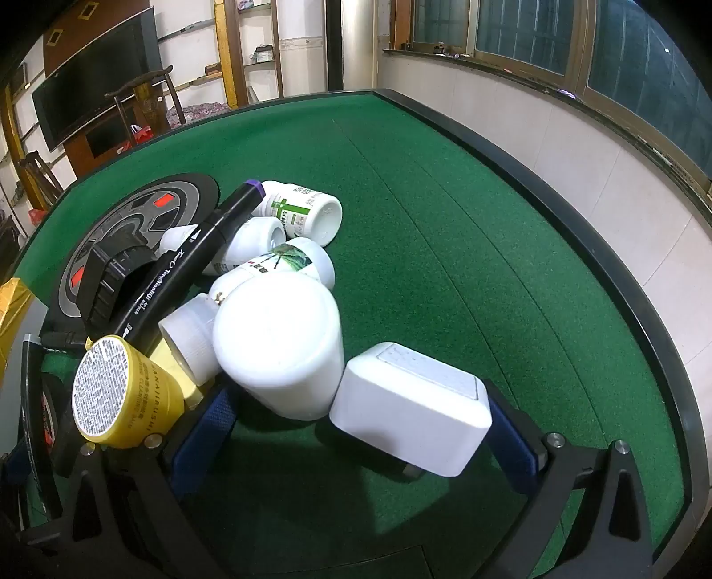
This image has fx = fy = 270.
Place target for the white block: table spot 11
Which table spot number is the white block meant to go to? The white block is meant to go to table spot 11.
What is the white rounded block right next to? It is right next to the big plain white bottle.
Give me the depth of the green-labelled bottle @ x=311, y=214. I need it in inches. 5.9
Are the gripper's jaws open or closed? The gripper's jaws are open.
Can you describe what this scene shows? A green felt-topped table with a dark rim holds a cluster of small items, including white bottles, a yellow container, a black marker and a white block. Behind the table are wooden chairs, a large dark screen and shelving, with windows along the right.
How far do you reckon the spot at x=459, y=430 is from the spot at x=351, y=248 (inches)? 5.3
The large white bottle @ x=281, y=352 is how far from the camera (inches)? 2.7
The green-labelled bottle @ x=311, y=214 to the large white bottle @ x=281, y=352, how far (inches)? 4.0
